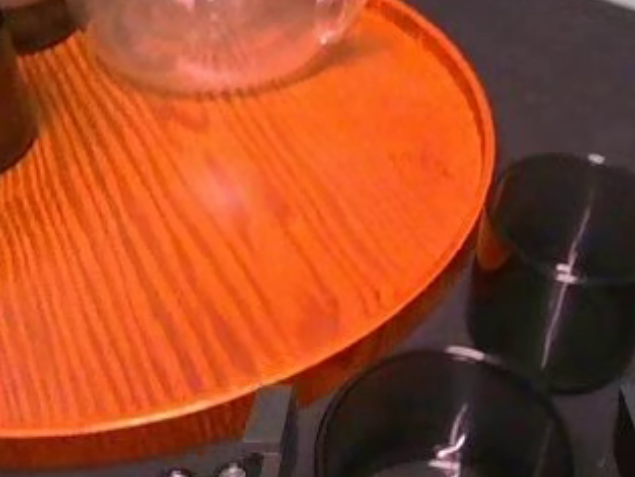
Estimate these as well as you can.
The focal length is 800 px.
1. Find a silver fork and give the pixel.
I can't answer that: there isn't a silver fork in the photo.
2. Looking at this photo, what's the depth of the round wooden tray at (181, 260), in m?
0.326m
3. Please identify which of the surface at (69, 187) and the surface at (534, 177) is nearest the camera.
The surface at (534, 177)
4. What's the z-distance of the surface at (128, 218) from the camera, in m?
0.344m
